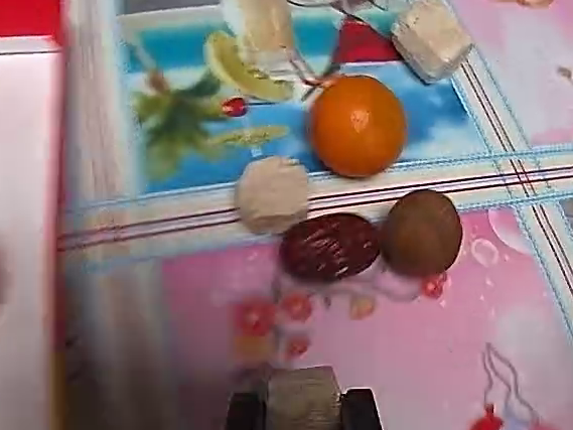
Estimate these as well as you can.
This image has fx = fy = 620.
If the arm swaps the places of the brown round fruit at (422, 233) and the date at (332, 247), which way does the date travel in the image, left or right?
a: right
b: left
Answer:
a
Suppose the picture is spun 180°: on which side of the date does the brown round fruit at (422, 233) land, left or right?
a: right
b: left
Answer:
b
